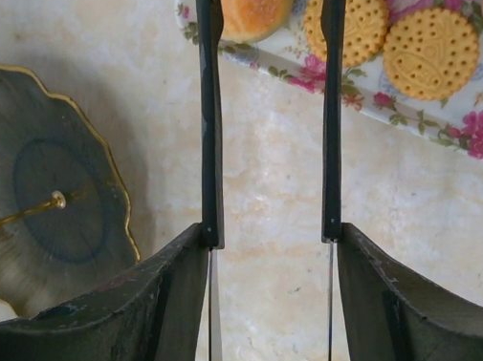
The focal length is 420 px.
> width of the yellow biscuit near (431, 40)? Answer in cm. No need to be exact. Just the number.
5
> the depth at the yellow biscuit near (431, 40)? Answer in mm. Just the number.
211
